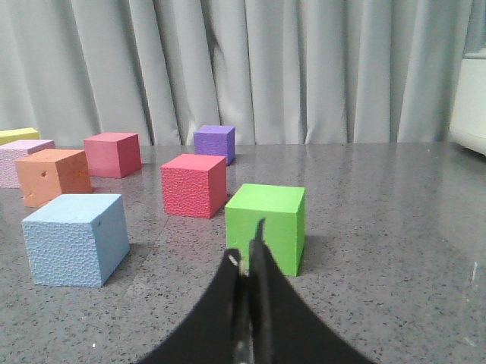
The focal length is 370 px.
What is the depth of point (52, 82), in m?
0.772
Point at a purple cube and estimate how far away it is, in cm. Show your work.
Pixel: (213, 139)
Opposite edges: (194, 145), (234, 145)
Apparent size = 234 − 194 = 40 px
Actual size ≈ 6.8 cm
Depth = focal length × actual size ÷ apparent size = 370 × 6.8 ÷ 40 = 62.9 cm
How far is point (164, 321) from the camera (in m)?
0.270
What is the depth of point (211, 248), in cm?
37.0
